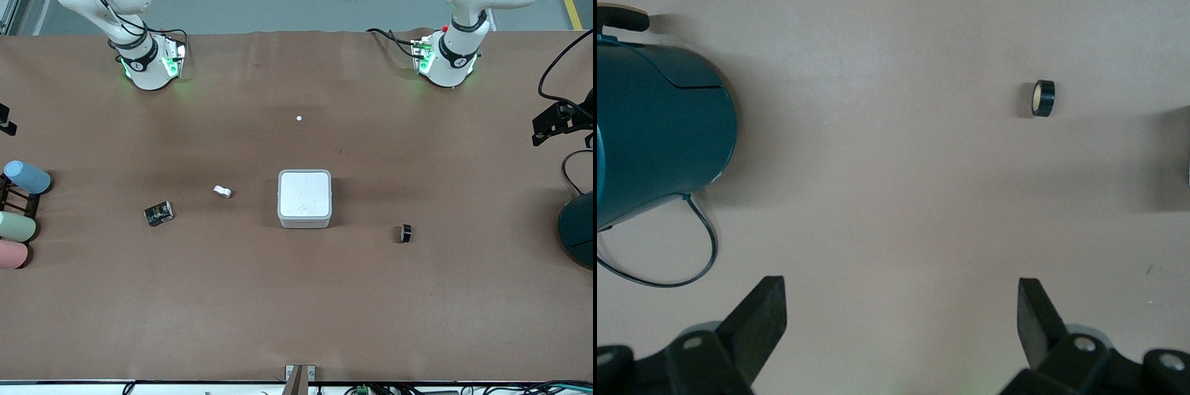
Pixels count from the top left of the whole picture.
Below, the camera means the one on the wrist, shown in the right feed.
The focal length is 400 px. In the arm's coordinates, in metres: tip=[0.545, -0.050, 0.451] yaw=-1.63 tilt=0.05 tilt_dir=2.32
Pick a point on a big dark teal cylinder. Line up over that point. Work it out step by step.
Big dark teal cylinder: at (655, 135)
Spot straight below the gripper: (931, 157)
Offset right in the image ≈ -0.302 m
Offset up in the image ≈ 0.055 m
Image right, in the arm's axes = (cos(yaw), sin(yaw)) = (cos(-1.63), sin(-1.63)) = (-0.059, -0.998)
Image up, in the arm's axes = (-sin(yaw), cos(yaw)) = (0.998, -0.059)
Move = offset right × image right + offset up × image up = -0.302 × (-0.059, -0.998) + 0.055 × (0.998, -0.059) = (0.073, 0.298) m
New position = tip + move = (0.545, -0.050) + (0.073, 0.298) = (0.618, 0.248) m
Distance to move = √(0.073² + 0.298²) = 0.307 m
Lined up already (within 0.02 m)? 0.307 ≥ 0.02, so no
